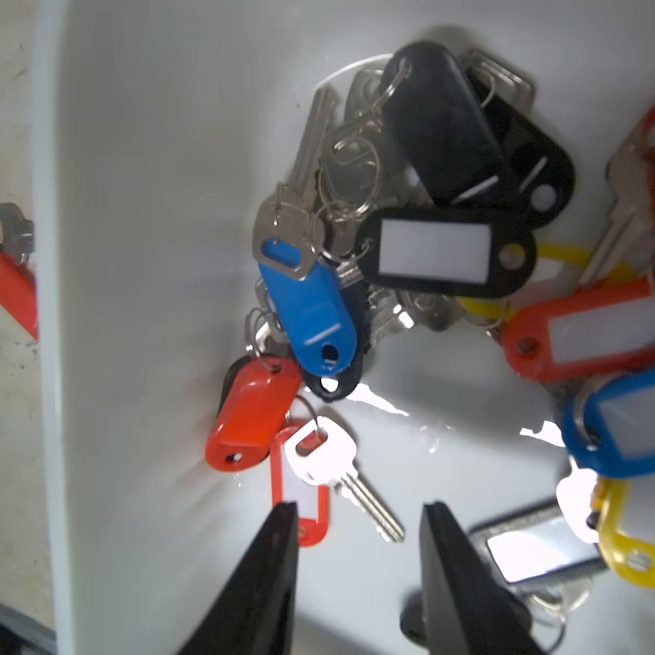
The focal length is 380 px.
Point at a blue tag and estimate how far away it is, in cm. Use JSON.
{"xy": [317, 323], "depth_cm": 11.8}
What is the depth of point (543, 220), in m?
0.101
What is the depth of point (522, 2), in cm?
9.4
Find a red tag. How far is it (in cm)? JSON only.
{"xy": [290, 488], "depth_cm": 14.5}
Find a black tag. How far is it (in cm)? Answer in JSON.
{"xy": [456, 252], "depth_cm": 10.3}
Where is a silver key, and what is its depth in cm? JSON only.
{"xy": [324, 467], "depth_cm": 13.8}
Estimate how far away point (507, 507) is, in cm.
12.4
